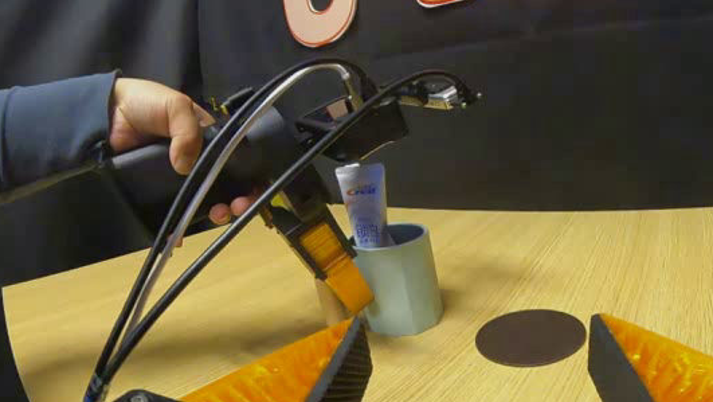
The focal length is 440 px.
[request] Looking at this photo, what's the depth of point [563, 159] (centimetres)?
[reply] The z-distance from the camera to point [563, 159] is 58.5 centimetres.
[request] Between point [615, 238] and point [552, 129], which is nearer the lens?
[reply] The nearer to the camera, of point [552, 129] and point [615, 238], is point [615, 238].
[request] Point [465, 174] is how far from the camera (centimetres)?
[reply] Relative to the camera, point [465, 174] sits at a depth of 72.0 centimetres.
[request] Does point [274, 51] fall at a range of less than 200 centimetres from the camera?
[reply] yes
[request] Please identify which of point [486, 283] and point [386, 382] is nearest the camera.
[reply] Weighing point [486, 283] against point [386, 382] for camera distance, the nearer is point [386, 382].
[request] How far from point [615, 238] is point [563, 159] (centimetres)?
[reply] Point [563, 159] and point [615, 238] are 17.2 centimetres apart.
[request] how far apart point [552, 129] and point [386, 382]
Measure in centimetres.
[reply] The direct distance between point [552, 129] and point [386, 382] works out to 46.7 centimetres.
